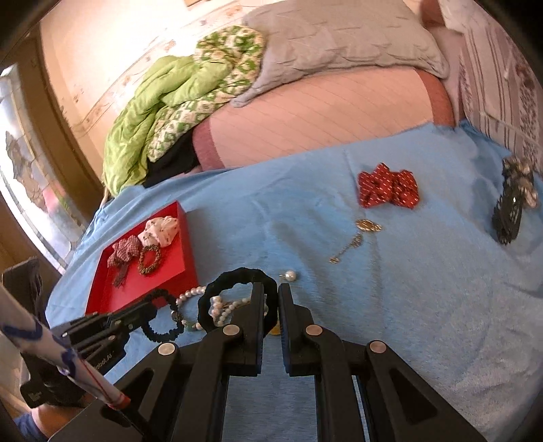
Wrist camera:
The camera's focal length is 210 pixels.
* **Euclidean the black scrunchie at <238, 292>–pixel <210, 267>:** 71 millimeters
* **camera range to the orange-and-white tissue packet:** not in the image
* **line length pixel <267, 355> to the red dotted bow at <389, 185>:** 242 millimeters
